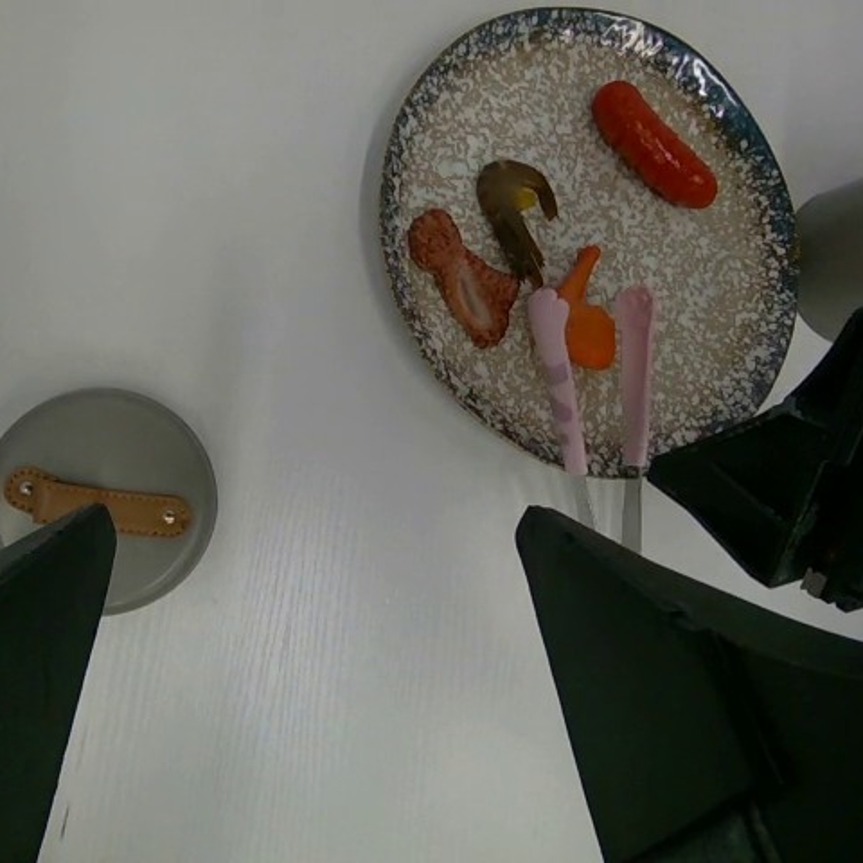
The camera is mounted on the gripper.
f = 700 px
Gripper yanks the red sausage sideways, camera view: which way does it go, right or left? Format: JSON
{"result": "left"}
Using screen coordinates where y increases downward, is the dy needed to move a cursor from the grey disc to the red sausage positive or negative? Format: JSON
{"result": "negative"}
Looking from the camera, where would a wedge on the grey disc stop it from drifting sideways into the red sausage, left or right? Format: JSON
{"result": "right"}
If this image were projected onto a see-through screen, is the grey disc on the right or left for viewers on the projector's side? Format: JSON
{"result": "left"}
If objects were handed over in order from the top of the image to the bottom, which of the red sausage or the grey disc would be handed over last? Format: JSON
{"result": "the grey disc"}
